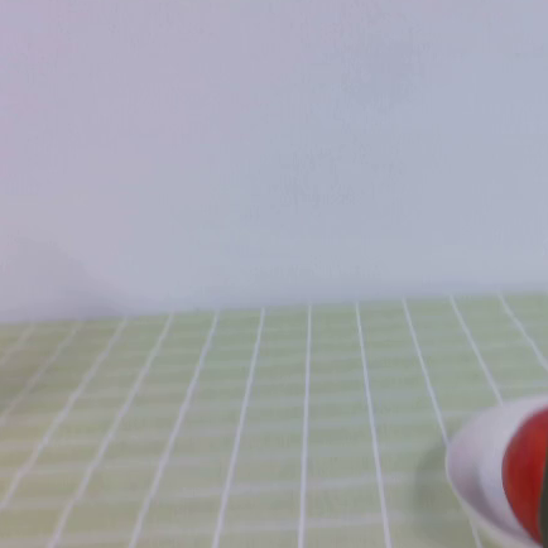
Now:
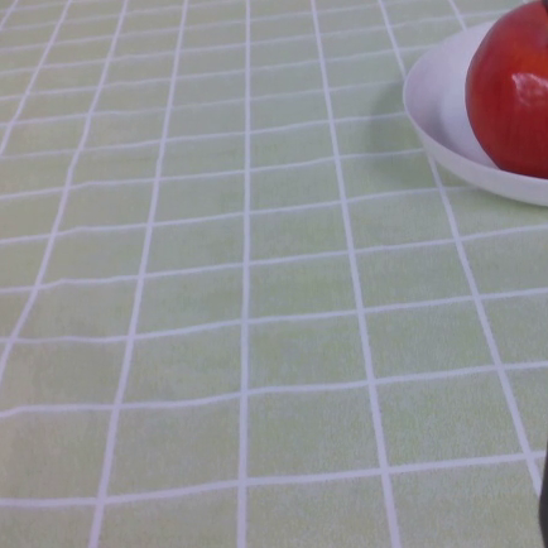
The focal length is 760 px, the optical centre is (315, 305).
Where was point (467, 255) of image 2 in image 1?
out of view
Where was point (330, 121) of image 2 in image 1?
[378, 481]
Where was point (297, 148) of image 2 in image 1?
[348, 505]
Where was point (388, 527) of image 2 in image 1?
out of view
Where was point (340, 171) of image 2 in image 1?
[387, 531]
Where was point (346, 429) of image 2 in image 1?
out of view
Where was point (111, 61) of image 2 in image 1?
[186, 409]
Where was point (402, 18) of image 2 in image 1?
[443, 384]
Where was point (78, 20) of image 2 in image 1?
[160, 370]
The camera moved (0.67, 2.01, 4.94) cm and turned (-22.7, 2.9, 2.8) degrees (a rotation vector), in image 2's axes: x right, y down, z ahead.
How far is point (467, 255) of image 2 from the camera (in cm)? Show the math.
In image 1: out of view, so can't triangulate
Depth by eye ≈ 33.4 cm
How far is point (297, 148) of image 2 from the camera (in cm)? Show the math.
In image 1: (348, 505)
Lens distortion: small
With the camera's turn undone = (348, 505) rotated by (22.7, -2.9, -2.8) degrees = (311, 198)
Disparity in y = 198 - 148 = 50 px
Pixels from centre = 198 - 305 = -107 px
Depth = (focal length × move down - pixels from centre × move ahead) / disparity = (760 × 2.01 - (-107) × 4.94) / 50 = (1527.6 - (-528.58)) / 50 = 2056.18 / 50 = 41.1 cm
